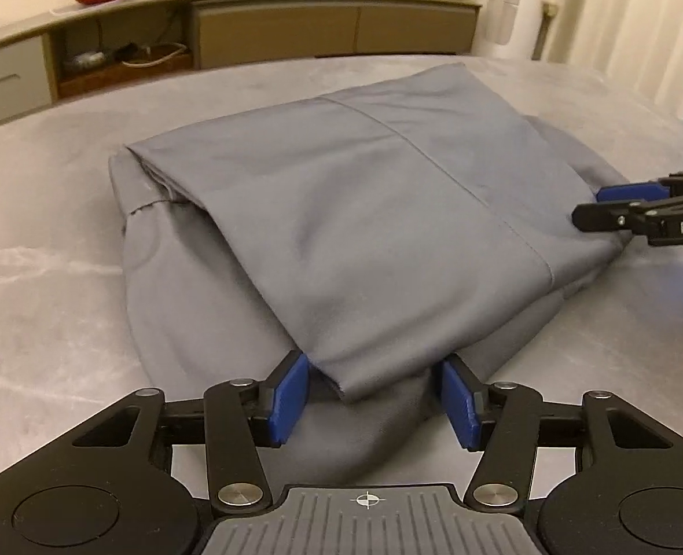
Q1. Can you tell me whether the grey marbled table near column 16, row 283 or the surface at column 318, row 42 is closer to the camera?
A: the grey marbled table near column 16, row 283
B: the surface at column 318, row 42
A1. A

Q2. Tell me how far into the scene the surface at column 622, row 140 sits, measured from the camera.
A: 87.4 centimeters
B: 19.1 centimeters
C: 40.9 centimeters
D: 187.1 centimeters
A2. C

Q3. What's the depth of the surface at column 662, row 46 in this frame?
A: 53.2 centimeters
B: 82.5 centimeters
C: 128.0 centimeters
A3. C

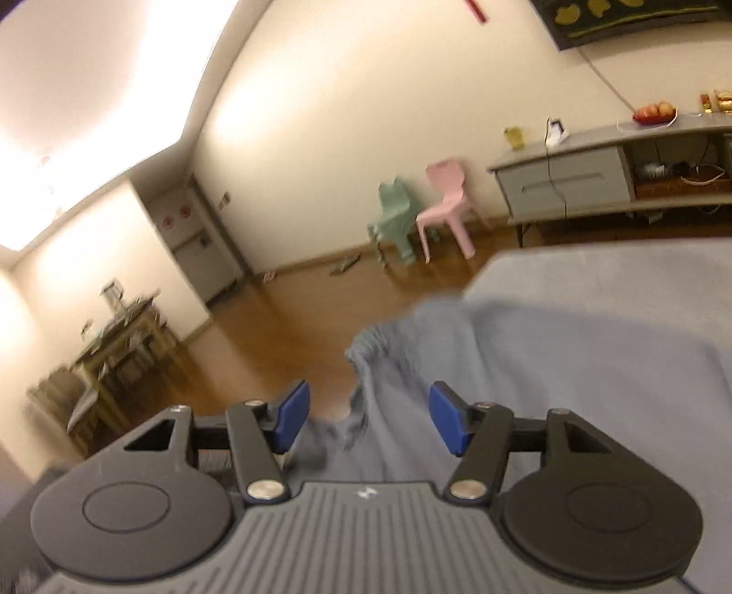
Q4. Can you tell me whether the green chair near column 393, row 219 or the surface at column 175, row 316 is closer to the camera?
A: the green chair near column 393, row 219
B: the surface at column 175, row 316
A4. A

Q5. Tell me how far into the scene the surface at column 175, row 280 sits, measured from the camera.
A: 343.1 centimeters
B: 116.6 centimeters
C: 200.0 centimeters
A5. A

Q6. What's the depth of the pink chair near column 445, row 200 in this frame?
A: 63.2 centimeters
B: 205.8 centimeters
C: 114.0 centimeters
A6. B

